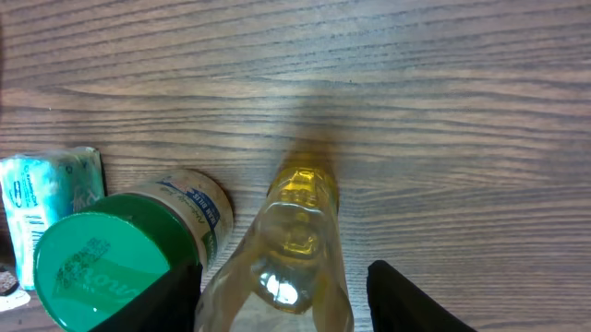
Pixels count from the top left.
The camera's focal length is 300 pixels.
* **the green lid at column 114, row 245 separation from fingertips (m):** 0.078
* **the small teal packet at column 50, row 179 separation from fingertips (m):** 0.153
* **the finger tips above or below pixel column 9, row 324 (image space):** above
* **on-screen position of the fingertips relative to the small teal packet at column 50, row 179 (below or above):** below
